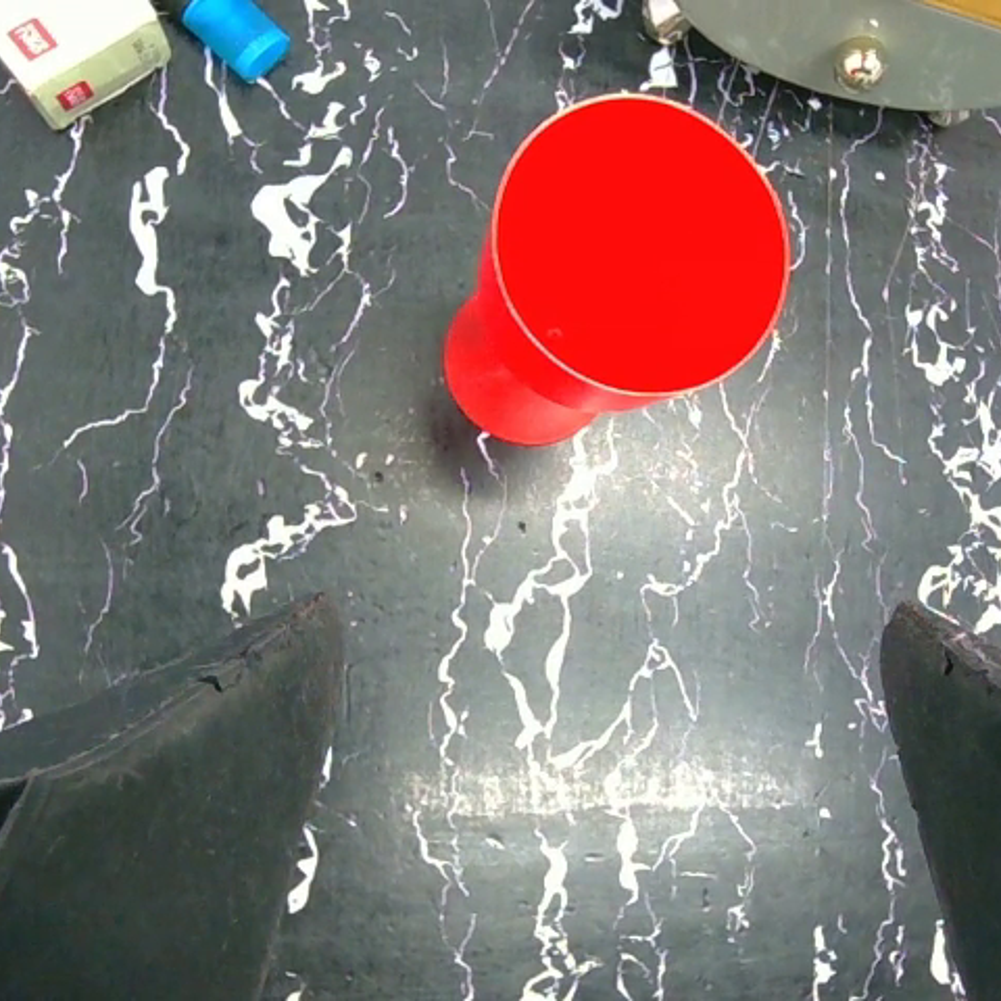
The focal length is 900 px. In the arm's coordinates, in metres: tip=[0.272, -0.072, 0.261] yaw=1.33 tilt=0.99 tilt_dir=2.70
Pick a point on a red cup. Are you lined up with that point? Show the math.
Red cup: at (630, 290)
Where the gripper would land if it went straight down: (454, 598)
Gap right in the image: about 0.050 m
Gap up in the image: about 0.109 m
Image right, in the arm's axes = (cos(yaw), sin(yaw)) = (cos(1.33), sin(1.33)) = (0.238, 0.971)
Image up, in the arm's axes = (-sin(yaw), cos(yaw)) = (-0.971, 0.238)
Move = gap right * image right + gap up * image up = 0.050 * (0.238, 0.971) + 0.109 * (-0.971, 0.238) = (-0.094, 0.074) m
Target = tip + move = (0.272, -0.072) + (-0.094, 0.074) = (0.178, 0.002) m
Distance to move = sqrt((-0.094)^2 + 0.074^2) = 0.120 m
Lined up (within 0.02 m)? 0.120 >= 0.02, so no
